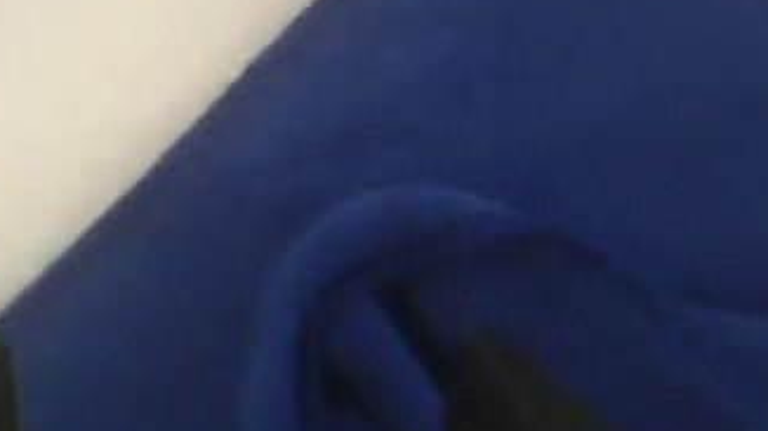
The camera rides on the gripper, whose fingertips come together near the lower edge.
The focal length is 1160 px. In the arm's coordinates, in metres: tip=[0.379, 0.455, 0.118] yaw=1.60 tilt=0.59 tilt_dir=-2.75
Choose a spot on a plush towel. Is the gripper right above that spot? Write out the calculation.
Plush towel: at (632, 111)
Spot straight below the gripper: (327, 385)
Gap right in the picture ≈ 0.053 m
Gap up in the picture ≈ 0.048 m
Picture right, in the arm's axes = (cos(yaw), sin(yaw)) = (cos(1.60), sin(1.60)) = (-0.029, 1.000)
Picture up, in the arm's axes = (-sin(yaw), cos(yaw)) = (-1.000, -0.029)
Move = gap right × picture right + gap up × picture up = 0.053 × (-0.029, 1.000) + 0.048 × (-1.000, -0.029) = (-0.050, 0.052) m
Goal = tip + move = (0.379, 0.455) + (-0.050, 0.052) = (0.329, 0.507) m
Length of the move = √((-0.050)² + 0.052²) = 0.072 m
Lined up (within 0.02 m)? 0.072 ≥ 0.02, so no
